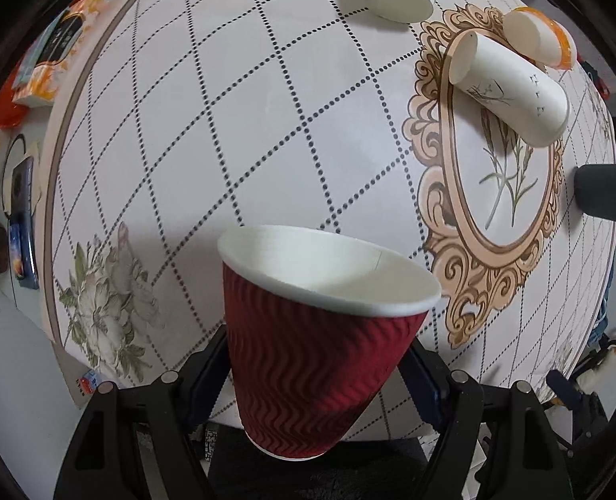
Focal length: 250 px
As far as I can tell, the round table at pixel (199, 122) is 5.2 inches from the camera.
The red ribbed paper cup at pixel (311, 344) is at a depth of 2.5 inches.
The camera is separated from the spot at pixel (503, 176) by 5.7 inches.
